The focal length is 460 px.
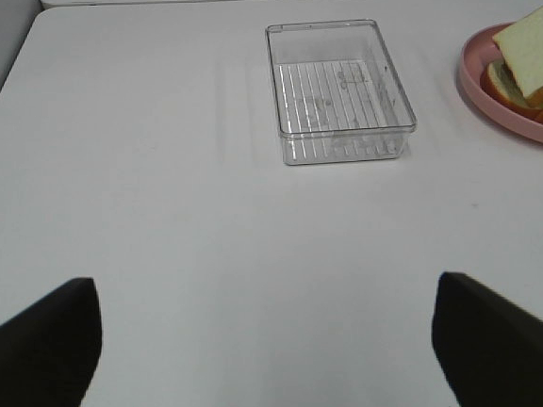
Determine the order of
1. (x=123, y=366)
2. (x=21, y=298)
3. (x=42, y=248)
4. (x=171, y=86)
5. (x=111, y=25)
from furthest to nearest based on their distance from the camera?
(x=111, y=25) > (x=171, y=86) > (x=42, y=248) > (x=21, y=298) > (x=123, y=366)

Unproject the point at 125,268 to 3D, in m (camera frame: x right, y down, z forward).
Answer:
(-0.126, 0.056, 0.405)

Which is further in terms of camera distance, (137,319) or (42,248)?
(42,248)

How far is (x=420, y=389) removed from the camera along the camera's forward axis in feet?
1.13

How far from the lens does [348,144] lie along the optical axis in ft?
1.52

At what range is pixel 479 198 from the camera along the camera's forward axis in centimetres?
45.3

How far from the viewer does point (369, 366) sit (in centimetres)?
35.3

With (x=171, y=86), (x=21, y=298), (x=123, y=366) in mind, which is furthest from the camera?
(x=171, y=86)

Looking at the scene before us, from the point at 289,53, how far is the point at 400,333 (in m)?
0.37

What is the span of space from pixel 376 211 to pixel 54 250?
0.30 m

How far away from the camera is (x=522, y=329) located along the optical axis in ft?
0.30

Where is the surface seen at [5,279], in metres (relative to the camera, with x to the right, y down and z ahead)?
(-0.226, 0.064, 0.398)

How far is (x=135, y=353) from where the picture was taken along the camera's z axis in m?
0.36

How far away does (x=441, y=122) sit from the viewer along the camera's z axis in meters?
0.52

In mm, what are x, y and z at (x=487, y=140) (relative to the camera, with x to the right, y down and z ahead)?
(231, -67, 500)

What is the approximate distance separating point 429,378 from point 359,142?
221 millimetres

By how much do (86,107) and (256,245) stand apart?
0.903 feet

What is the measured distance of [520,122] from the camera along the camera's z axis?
1.589 feet

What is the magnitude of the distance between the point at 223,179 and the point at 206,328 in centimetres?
15.6

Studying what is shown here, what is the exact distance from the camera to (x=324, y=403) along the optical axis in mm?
337

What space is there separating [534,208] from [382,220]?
0.475 feet

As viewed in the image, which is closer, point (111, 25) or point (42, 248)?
point (42, 248)

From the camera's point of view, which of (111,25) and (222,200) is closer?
(222,200)
